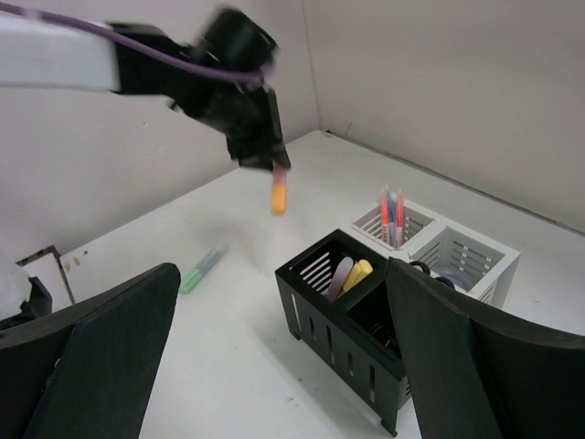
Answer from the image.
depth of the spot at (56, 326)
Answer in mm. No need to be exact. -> 81
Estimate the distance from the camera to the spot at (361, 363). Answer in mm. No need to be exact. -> 360
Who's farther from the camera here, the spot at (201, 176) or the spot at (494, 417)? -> spot at (201, 176)
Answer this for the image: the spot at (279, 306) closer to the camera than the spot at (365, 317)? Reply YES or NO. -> NO
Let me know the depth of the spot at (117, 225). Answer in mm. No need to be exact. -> 815
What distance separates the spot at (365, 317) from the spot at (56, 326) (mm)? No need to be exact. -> 360
